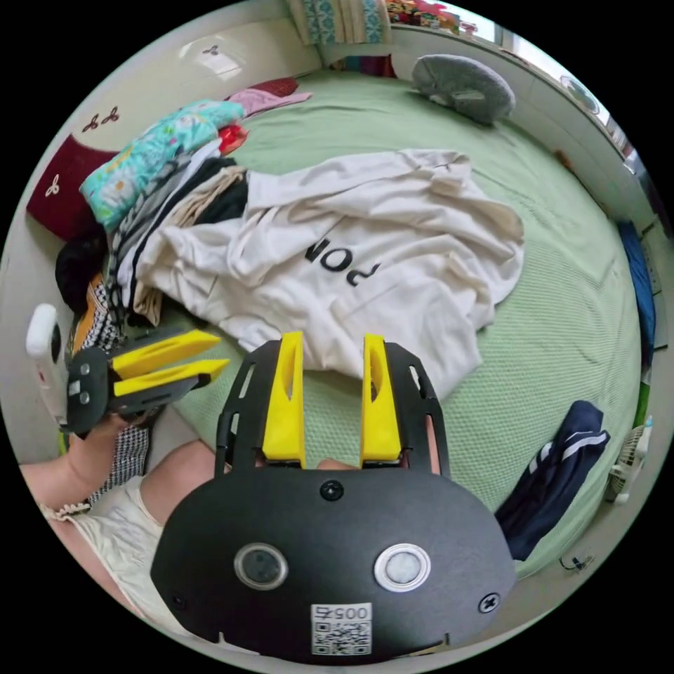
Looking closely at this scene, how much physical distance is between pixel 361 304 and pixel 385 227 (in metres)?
0.13

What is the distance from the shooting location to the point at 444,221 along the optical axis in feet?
0.80

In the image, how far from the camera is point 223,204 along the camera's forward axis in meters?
0.26

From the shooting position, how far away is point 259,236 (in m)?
0.23

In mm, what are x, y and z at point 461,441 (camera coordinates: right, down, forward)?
(155, 127, 200)

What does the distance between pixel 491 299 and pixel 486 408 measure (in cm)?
14.7

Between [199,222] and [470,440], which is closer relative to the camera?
[470,440]

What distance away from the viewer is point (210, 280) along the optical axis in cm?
24.8

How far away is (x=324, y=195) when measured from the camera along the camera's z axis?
0.850 feet

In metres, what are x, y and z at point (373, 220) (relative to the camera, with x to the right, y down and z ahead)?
(0.052, -0.181, 0.258)

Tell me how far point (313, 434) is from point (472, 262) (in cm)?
32.7

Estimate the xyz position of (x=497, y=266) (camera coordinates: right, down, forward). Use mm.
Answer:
(242, -114, 229)

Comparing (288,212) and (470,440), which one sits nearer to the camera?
(470,440)

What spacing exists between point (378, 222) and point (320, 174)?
0.533ft

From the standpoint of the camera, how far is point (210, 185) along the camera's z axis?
23.6 cm

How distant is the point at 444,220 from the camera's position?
0.803 ft

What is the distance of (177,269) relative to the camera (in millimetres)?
235

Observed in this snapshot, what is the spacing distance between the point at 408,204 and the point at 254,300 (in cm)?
27.8

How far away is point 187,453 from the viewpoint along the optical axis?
9.48 inches

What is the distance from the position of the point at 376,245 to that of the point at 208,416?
14.43 inches
